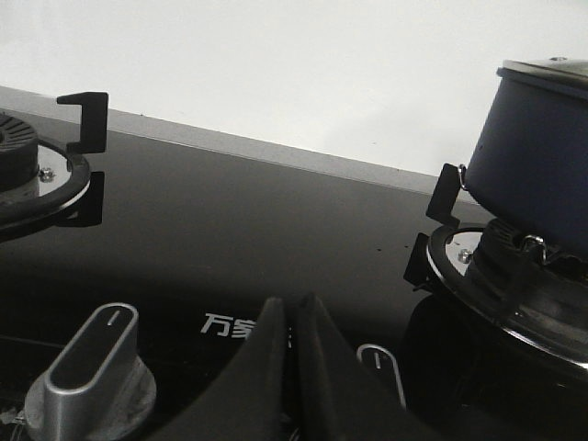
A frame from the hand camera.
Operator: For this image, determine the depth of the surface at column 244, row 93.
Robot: 54.9 cm
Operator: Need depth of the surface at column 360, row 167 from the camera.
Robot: 55.7 cm
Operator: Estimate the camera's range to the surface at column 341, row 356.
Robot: 8.4 cm
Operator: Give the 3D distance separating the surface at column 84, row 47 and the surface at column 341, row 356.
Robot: 54.8 cm
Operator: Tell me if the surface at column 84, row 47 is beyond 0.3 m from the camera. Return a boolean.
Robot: true
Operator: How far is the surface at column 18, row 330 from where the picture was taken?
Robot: 20.8 cm
